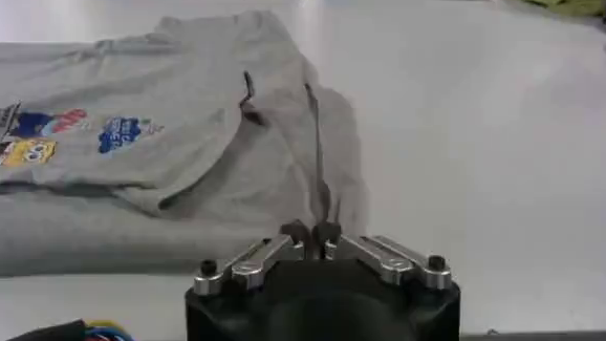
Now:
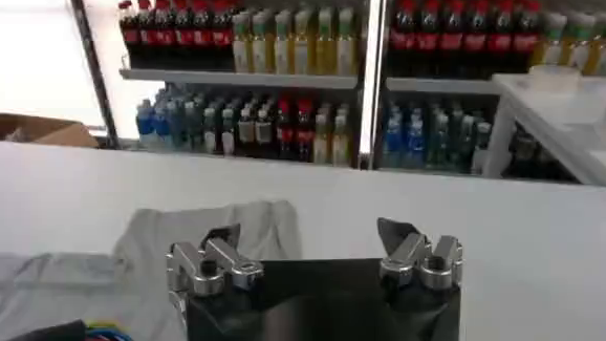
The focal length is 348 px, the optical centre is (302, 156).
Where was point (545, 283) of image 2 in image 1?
[434, 41]
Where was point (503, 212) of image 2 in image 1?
[414, 14]
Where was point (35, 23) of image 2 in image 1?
out of view
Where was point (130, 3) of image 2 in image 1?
out of view
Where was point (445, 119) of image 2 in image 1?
out of view
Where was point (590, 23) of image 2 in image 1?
out of view
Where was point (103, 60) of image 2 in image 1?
out of view
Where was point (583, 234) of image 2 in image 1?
[458, 22]
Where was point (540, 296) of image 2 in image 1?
[430, 45]
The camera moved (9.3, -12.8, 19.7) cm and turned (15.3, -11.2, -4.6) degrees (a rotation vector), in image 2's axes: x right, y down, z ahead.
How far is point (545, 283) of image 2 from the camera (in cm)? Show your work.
Same point in image 1: (434, 41)
Lens distortion: small
With the camera's turn undone = (434, 41) rotated by (-15.3, 11.2, 4.6) degrees = (516, 146)
Parallax in y = 146 - 283 = -137 px
Pixels from centre = 146 - 156 = -10 px
Depth = (focal length * move down - pixels from centre * move ahead) / parallax = (348 * (-12.8) - (-10) * 19.7) / (-137) = (-4454.4 - (-197)) / (-137) = -4257.4 / (-137) = 31.1 cm
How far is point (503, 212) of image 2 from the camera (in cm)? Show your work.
Same point in image 1: (414, 14)
Lens distortion: small
With the camera's turn undone = (414, 14) rotated by (-15.3, 11.2, 4.6) degrees = (492, 119)
Parallax in y = 119 - 212 = -93 px
Pixels from centre = 119 - 156 = -37 px
Depth = (focal length * move down - pixels from centre * move ahead) / parallax = (348 * (-12.8) - (-37) * 19.7) / (-93) = (-4454.4 - (-728.9)) / (-93) = -3725.5 / (-93) = 40.1 cm
